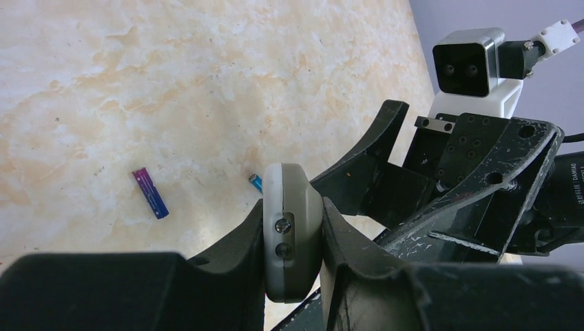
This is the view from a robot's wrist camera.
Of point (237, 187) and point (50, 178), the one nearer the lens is point (50, 178).
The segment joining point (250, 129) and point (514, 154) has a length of 23.7 cm.
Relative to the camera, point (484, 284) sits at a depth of 3.2 cm.
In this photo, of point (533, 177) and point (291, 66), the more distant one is point (291, 66).
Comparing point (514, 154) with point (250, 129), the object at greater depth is point (250, 129).
